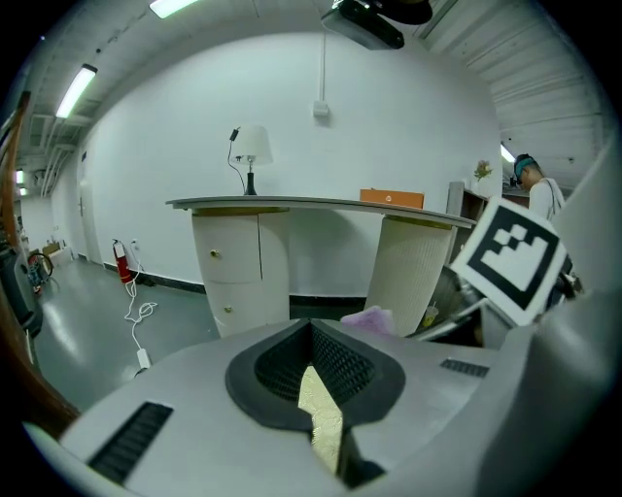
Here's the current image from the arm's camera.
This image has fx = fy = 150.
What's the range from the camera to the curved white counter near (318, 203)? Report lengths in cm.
Estimated at 35 centimeters.

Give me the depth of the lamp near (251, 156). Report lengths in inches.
Estimated at 23 inches.

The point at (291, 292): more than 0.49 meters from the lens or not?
Yes

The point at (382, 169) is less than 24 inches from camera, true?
No

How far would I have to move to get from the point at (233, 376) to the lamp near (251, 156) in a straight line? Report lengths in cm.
77 centimeters or so.

